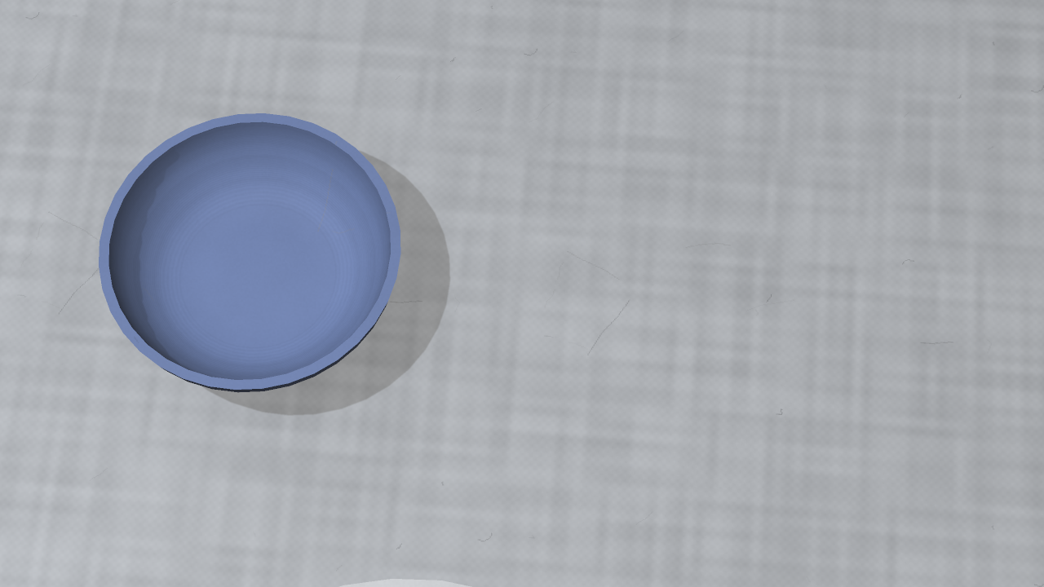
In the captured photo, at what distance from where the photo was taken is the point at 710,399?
647 millimetres

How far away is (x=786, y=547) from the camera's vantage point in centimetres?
63.0

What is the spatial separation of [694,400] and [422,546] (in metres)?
0.092

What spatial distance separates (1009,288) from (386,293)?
0.626 feet

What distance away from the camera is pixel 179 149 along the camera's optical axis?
65.5 centimetres

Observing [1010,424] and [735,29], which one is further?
[735,29]

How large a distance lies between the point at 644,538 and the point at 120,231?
0.594 ft

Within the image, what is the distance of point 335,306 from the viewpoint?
0.654m

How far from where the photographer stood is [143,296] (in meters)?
0.650

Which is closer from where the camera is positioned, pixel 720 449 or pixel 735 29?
pixel 720 449

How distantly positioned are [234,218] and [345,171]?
3.8cm

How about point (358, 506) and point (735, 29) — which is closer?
point (358, 506)

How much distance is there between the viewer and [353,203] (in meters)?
0.660

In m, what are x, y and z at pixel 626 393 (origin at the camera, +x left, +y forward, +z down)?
(-0.031, 0.648, 0.030)

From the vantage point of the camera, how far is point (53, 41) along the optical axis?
0.695 meters

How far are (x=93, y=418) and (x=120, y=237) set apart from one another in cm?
5.5

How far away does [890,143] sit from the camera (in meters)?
0.680

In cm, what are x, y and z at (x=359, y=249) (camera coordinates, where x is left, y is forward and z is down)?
(4.9, 65.8, -1.4)

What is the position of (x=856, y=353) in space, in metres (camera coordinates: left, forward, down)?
(-0.101, 0.653, 0.018)

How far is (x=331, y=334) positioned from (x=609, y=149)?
0.107 m

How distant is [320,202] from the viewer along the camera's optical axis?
0.666 metres
